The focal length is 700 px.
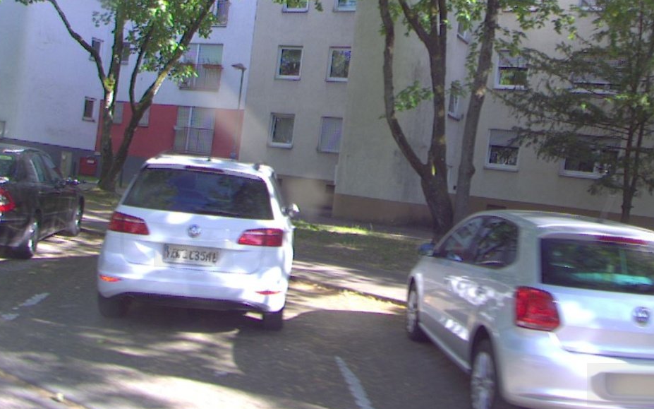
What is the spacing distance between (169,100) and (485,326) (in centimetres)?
2936

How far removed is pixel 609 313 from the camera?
416 centimetres

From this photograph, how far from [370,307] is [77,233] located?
6.04 meters

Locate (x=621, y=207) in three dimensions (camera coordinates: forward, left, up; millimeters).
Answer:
(22292, -9734, -97)

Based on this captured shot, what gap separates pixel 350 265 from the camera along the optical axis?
11760mm

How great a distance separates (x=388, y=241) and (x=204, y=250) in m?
10.5

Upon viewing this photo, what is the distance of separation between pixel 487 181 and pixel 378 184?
15.6 feet

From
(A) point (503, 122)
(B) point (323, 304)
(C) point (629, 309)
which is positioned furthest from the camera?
(A) point (503, 122)

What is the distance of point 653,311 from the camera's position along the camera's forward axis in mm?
4097

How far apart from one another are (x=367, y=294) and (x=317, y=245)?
5190 mm

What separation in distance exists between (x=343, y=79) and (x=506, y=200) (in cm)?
829

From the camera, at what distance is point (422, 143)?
22.6 meters

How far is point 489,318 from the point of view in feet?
15.5

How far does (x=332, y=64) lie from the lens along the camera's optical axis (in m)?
28.5

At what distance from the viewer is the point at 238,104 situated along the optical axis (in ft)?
100

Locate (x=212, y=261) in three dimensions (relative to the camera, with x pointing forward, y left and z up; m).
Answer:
(6.22, 0.99, -0.47)

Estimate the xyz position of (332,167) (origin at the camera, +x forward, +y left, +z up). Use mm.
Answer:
(28026, -281, 1406)

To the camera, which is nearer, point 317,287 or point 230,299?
point 230,299

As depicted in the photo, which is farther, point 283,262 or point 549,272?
point 283,262

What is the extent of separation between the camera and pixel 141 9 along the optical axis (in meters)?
20.5

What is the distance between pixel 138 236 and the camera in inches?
244

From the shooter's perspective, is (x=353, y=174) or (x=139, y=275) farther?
(x=353, y=174)

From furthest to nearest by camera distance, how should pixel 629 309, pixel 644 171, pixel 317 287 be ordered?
pixel 644 171, pixel 317 287, pixel 629 309
